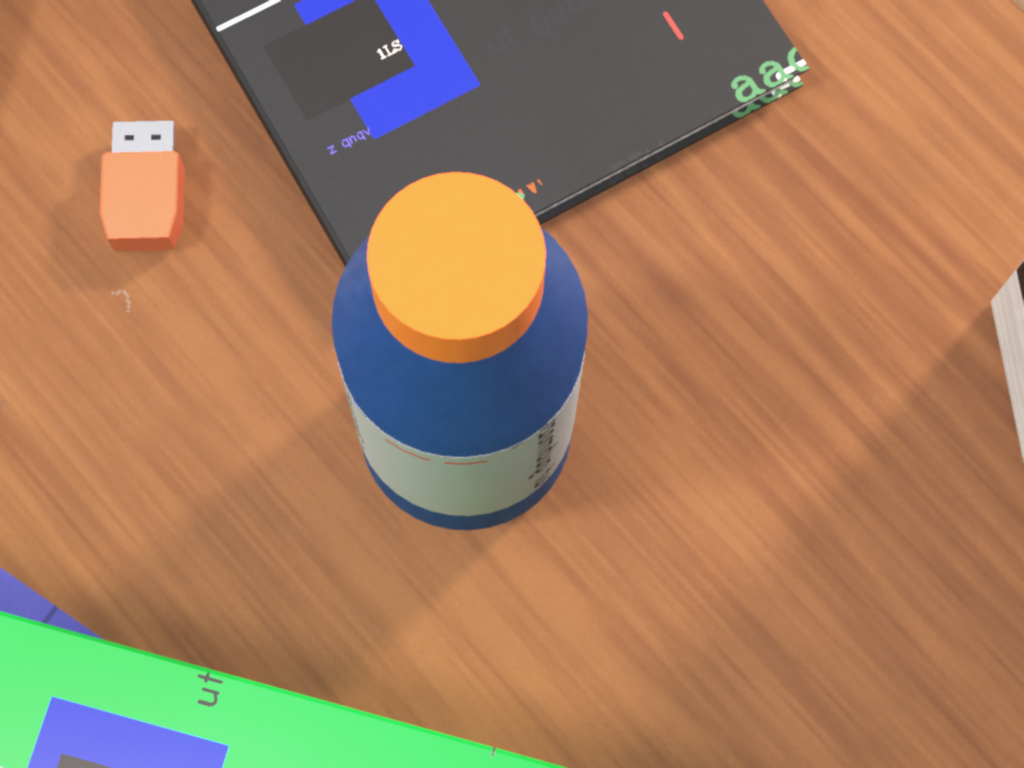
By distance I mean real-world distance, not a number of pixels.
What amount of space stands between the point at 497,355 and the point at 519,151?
113 mm

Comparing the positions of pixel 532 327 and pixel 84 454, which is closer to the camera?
pixel 532 327

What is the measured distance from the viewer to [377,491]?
1.325ft

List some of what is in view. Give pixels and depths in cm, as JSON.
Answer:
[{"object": "plug", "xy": [142, 187], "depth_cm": 41.3}]

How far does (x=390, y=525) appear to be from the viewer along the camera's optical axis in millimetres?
402

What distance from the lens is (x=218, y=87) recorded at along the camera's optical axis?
432mm

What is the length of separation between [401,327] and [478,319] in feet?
0.044

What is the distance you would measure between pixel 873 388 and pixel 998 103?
0.259 feet

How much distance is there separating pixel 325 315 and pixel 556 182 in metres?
0.061

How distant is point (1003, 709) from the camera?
39.1 centimetres

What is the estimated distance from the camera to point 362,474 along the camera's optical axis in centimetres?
40.5

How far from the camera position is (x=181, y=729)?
0.332m

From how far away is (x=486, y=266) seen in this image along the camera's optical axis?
304 millimetres

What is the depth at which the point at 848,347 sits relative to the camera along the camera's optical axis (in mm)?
415

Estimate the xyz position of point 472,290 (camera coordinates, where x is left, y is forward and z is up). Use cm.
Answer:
(0.7, 30.3, 1.6)

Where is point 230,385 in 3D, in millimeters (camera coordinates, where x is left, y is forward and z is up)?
(64, 411, 0)

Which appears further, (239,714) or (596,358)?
(596,358)
